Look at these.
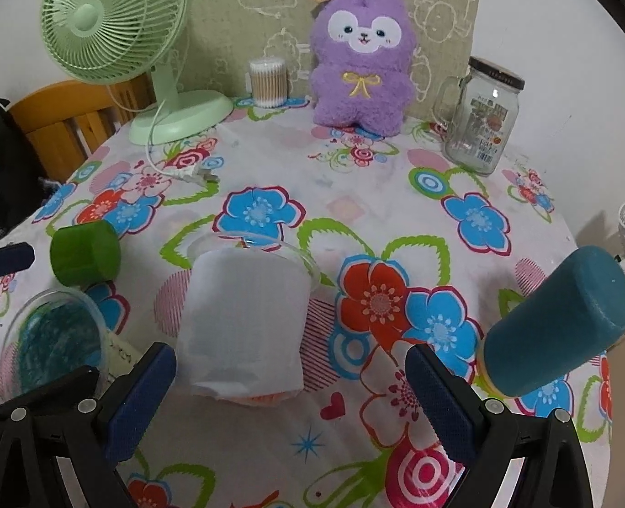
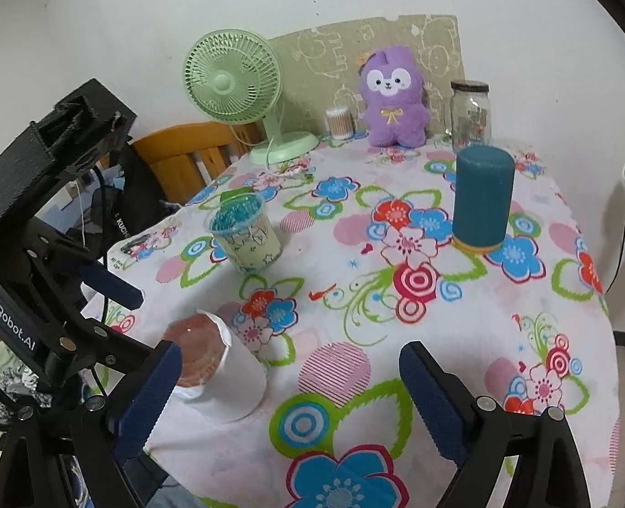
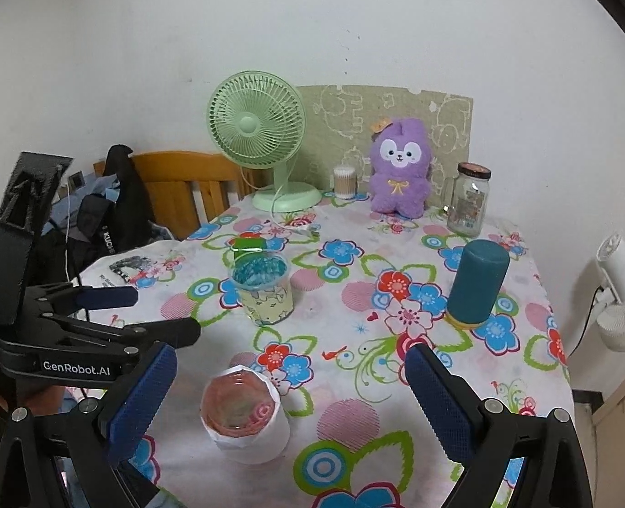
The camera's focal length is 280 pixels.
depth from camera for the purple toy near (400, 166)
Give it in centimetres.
55.6
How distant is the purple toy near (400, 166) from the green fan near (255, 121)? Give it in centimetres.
31.0
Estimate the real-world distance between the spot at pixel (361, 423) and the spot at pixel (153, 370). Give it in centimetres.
21.7
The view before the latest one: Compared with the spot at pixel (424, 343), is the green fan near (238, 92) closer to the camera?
No.
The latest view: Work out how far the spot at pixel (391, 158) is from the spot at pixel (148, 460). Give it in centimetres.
64.6
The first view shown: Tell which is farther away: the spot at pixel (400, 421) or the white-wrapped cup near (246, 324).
spot at pixel (400, 421)
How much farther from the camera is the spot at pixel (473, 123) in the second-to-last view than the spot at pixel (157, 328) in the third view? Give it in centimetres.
25.7
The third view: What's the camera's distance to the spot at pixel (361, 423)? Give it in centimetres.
23.0
